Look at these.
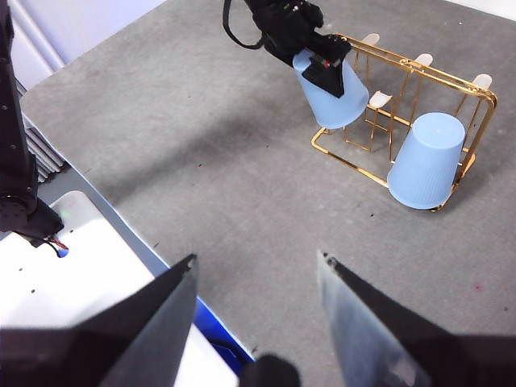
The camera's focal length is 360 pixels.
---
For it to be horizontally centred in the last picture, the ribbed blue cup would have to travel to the left.
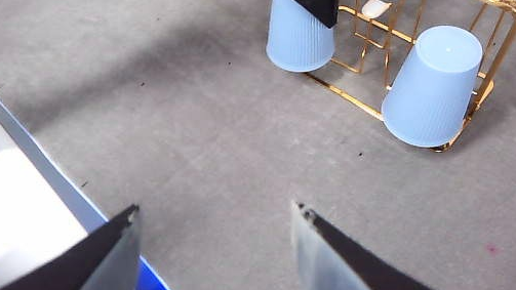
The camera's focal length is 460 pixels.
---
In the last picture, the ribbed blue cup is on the right.
